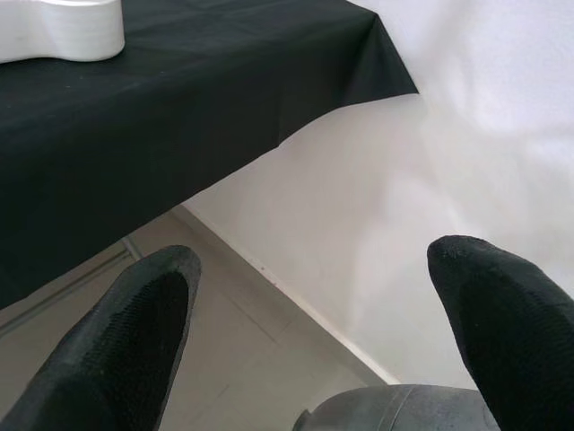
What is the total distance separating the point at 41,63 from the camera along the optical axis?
0.26 m

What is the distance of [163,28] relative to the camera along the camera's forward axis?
0.33m

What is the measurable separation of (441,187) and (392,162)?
8.1 cm

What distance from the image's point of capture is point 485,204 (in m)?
0.49

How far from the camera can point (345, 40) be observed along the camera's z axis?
413mm

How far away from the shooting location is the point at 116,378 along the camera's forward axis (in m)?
0.06

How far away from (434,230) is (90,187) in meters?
0.48

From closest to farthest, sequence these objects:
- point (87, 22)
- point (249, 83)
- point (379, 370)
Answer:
1. point (87, 22)
2. point (249, 83)
3. point (379, 370)

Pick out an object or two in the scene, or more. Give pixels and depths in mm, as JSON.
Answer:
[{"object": "white wall", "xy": [466, 135], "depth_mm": 462}]

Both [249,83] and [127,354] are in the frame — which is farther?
[249,83]

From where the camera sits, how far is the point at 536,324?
65mm

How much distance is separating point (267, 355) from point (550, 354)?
842mm

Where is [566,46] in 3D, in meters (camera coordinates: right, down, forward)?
(0.275, -0.174, 0.353)

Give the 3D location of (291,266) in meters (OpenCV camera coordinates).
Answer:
(0.004, 0.111, 0.891)

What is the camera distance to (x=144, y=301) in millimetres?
71

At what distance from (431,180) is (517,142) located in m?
0.12

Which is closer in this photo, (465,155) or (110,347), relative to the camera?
(110,347)

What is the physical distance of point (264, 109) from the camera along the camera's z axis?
0.36 metres
